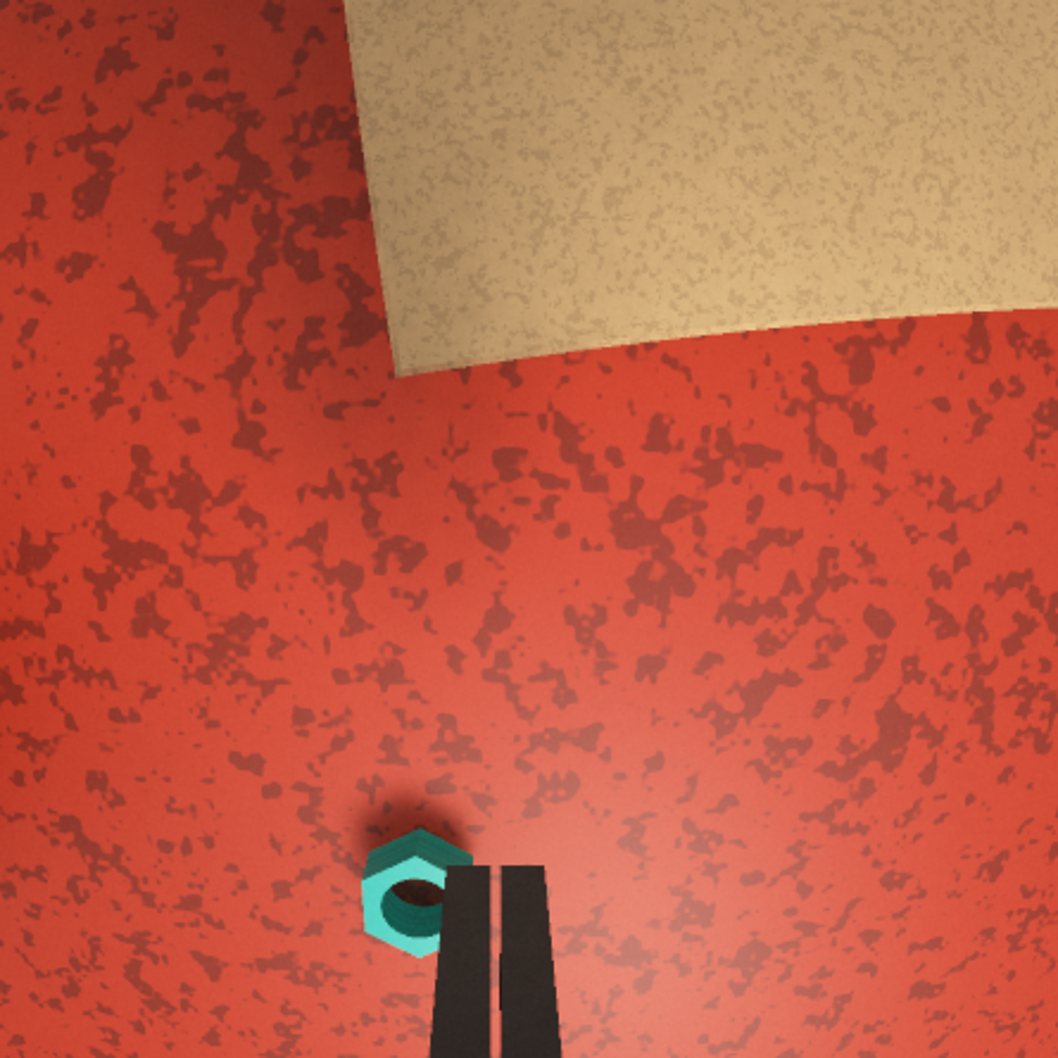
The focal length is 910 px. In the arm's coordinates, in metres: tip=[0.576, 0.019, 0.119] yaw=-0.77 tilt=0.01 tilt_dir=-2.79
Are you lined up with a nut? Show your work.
Nut: pixel (391, 909)
Going straight down, the gripper lands at: (497, 752)
Gap right in the image ≈ -0.020 m
Gap up in the image ≈ -0.030 m
Image right, in the arm's axes = (cos(yaw), sin(yaw)) = (cos(-0.77), sin(-0.77)) = (0.718, -0.696)
Image up, in the arm's axes = (-sin(yaw), cos(yaw)) = (0.696, 0.718)
Move = gap right × image right + gap up × image up = -0.020 × (0.718, -0.696) + (-0.030) × (0.696, 0.718) = (-0.035, -0.008) m
New position = tip + move = (0.576, 0.019) + (-0.035, -0.008) = (0.541, 0.011) m
Length of the move = √((-0.035)² + (-0.008)²) = 0.036 m
Lined up (within 0.02 m)? 0.036 ≥ 0.02, so no
